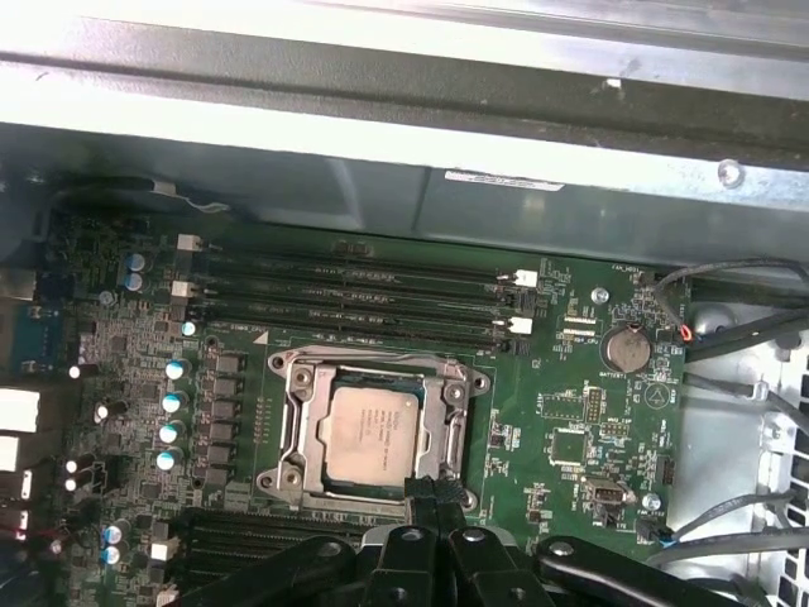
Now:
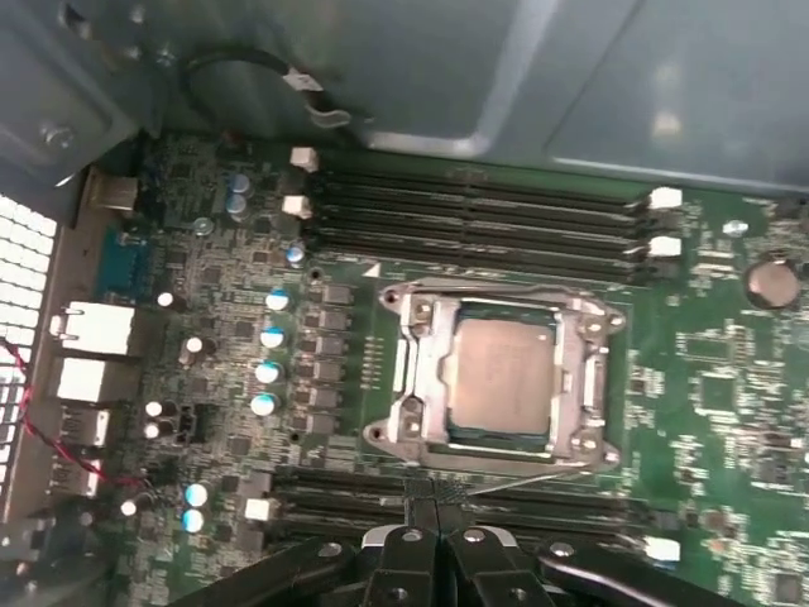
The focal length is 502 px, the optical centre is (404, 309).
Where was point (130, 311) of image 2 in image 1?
[36, 395]
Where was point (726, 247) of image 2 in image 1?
[589, 313]
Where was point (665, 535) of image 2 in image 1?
hidden
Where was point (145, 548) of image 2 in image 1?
[77, 572]
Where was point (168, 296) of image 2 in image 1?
[76, 369]
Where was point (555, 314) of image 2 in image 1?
[422, 380]
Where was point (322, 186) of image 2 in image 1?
[212, 264]
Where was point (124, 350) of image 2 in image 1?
[34, 429]
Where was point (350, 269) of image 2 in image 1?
[242, 337]
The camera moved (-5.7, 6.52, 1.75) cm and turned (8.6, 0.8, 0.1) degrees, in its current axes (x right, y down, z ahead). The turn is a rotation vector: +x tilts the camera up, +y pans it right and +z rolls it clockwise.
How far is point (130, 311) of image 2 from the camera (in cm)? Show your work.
Same point in image 1: (36, 395)
Lens distortion: small
Corrected for the turn = (36, 395) rotated by (-8.6, -0.8, -0.1) degrees = (11, 477)
Shift in y = 477 − 311 = 166 px
Pixels from centre = 477 − 309 = 168 px
Depth = (focal length × move down − pixels from centre × move ahead) ÷ shift = (502 × 6.52 − 168 × 1.75) ÷ 166 = (3273.04 − 294) ÷ 166 = 2979.04 ÷ 166 = 17.9 cm
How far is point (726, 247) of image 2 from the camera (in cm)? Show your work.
Same point in image 1: (589, 313)
Lens distortion: small
Corrected for the turn = (589, 313) rotated by (-8.6, -0.8, -0.1) degrees = (583, 388)
Shift in x = 583 − 726 = -143 px
Pixels from centre = 583 − 404 = 179 px
Depth = (focal length × move right − pixels from centre × move ahead) ÷ shift = (502 × (-5.7) − 179 × 1.75) ÷ (-143) = (-2861.4 − 313.25) ÷ (-143) = -3174.65 ÷ (-143) = 22.2 cm
